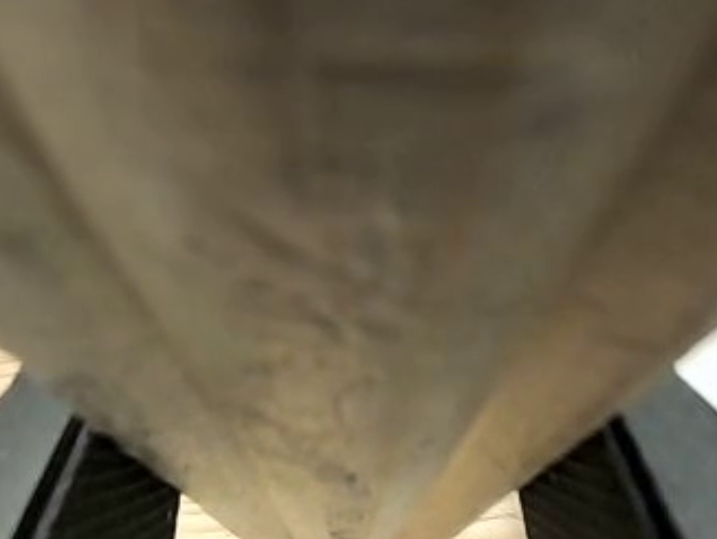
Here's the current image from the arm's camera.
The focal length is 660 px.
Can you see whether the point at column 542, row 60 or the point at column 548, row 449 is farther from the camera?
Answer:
The point at column 548, row 449 is further away.
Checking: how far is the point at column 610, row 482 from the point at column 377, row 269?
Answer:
Straight line: 35 mm.
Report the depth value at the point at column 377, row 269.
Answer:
Looks like 45 mm.
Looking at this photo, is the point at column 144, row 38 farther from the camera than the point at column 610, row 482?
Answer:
No.
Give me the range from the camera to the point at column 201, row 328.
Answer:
The camera is 52 mm from the point at column 201, row 328.
